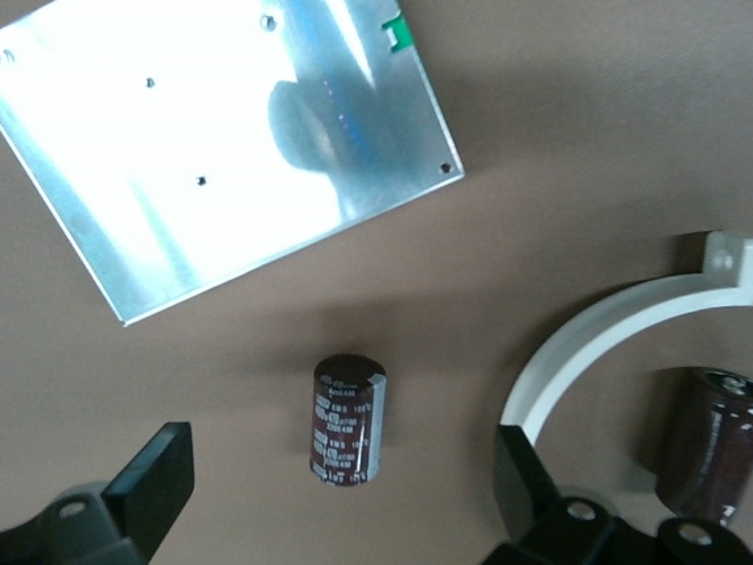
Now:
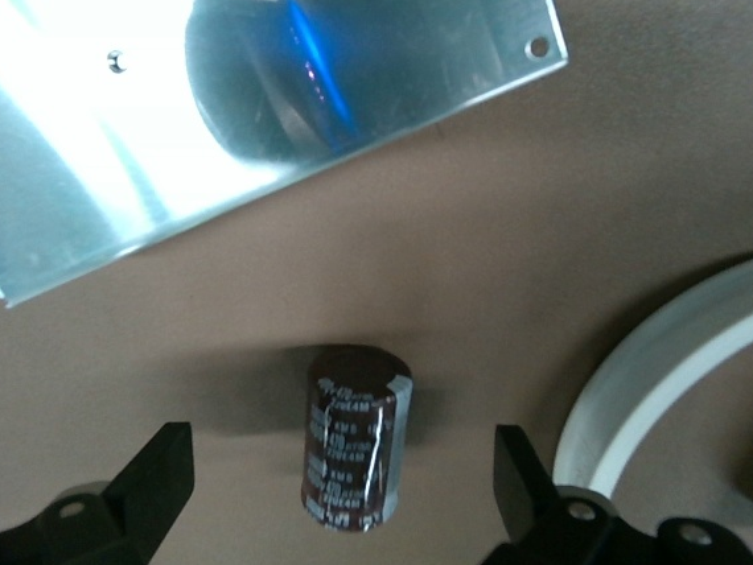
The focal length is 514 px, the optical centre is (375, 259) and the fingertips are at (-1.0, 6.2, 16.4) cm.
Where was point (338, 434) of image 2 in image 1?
[334, 413]
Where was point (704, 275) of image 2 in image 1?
[592, 301]
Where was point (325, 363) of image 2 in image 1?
[325, 367]
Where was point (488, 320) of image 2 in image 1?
[441, 334]
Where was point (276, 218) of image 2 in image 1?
[292, 266]
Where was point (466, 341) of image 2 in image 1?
[426, 349]
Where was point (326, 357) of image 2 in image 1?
[326, 363]
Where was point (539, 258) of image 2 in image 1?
[474, 291]
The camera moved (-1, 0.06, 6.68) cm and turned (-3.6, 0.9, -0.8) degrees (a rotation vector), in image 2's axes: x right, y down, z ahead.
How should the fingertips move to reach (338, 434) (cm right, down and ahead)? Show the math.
Match in image 1: (334, 413)
Lens distortion: small
Without the rotation = (334, 413) rotated by (3.6, -0.9, 0.8) degrees = (325, 378)
Shift in y = 378 − 434 = -56 px
Pixels from centre = 378 − 259 = 119 px
Depth = (focal length × move down − pixels from centre × move ahead) / shift = (514 × 0.06 − 119 × 6.68) / (-56) = (30.84 − 794.92) / (-56) = -764.08 / (-56) = 13.6 cm
Right of the camera = (x − centre x) × depth / focal length = (338 − 375) × 13.6 / 514 = -1.0 cm
Down from the camera = (y − centre y) × depth / focal length = (434 − 259) × 13.6 / 514 = 4.6 cm
From the fingertips = (right, down, depth) − fingertips = (-1.0, 4.6, 13.6) − (-1.0, 6.2, 16.4) = (0.0, -1.6, -2.8) cm
Would closing now pinch that exact spot? maybe
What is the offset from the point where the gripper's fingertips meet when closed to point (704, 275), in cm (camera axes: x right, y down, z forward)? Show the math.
Match in image 1: (592, 301)
Lens distortion: small
Without the rotation = (592, 301) rotated by (3.6, -0.9, 0.8) degrees = (581, 271)
Shift in x = 581 − 704 = -123 px
Pixels from centre = 581 − 375 = 206 px
Depth = (focal length × move right − pixels from centre × move ahead) / shift = (514 × (-1) − 206 × 6.68) / (-123) = (-514 − 1376.08) / (-123) = -1890.08 / (-123) = 15.4 cm
Right of the camera = (x − centre x) × depth / focal length = (704 − 375) × 15.4 / 514 = 9.9 cm
Down from the camera = (y − centre y) × depth / focal length = (275 − 259) × 15.4 / 514 = 0.5 cm
From the fingertips = (right, down, depth) − fingertips = (9.9, 0.5, 15.4) − (-1.0, 6.2, 16.4) = (10.9, -5.7, -1.0) cm
Would closing now pinch that exact spot? no
